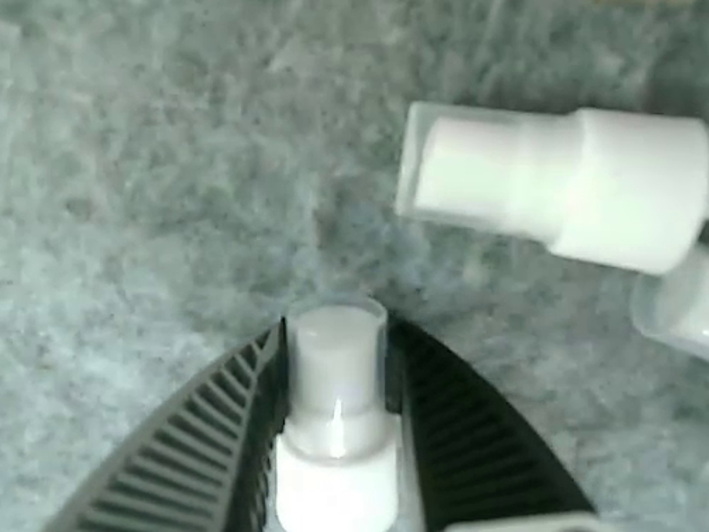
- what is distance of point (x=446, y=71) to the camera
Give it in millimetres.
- Around 117 mm.
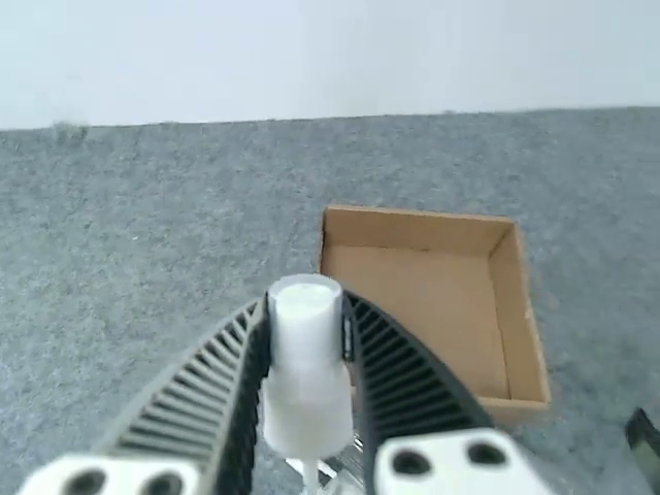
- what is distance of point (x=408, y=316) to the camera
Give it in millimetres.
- Around 370 mm.
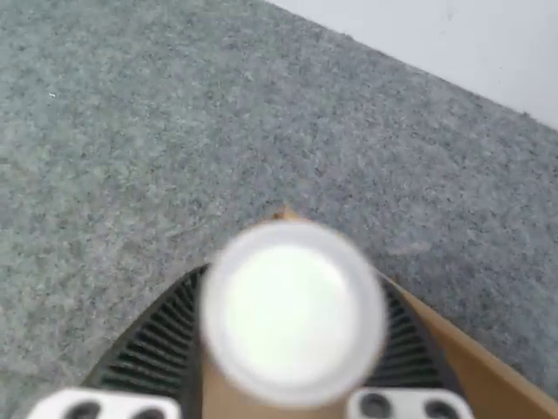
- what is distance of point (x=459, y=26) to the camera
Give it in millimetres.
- Around 240 mm.
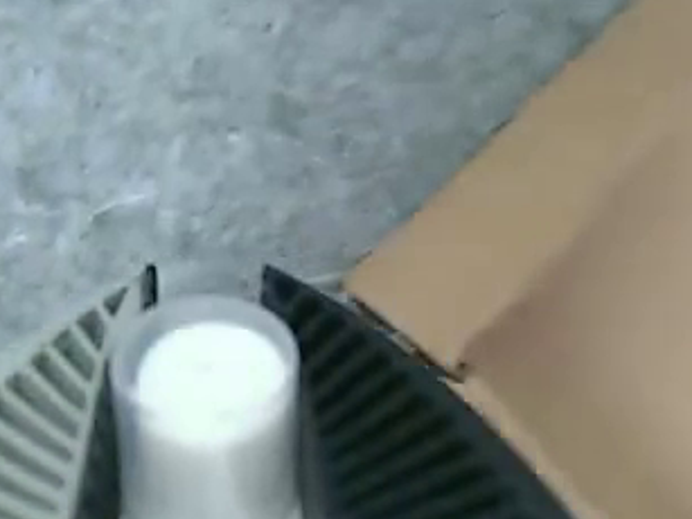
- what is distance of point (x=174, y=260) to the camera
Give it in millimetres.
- Around 205 mm.
